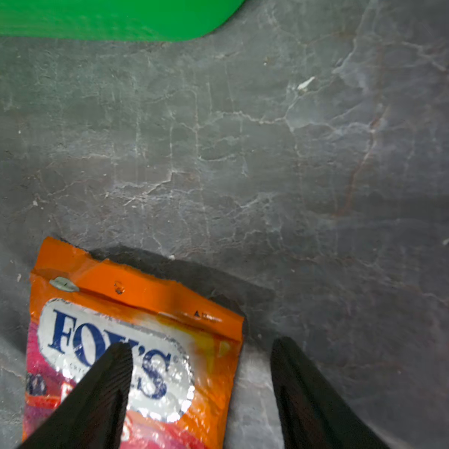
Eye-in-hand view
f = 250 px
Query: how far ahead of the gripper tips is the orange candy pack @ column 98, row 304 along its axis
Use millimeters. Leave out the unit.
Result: 29
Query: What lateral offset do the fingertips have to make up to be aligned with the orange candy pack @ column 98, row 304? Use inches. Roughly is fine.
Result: left by 2
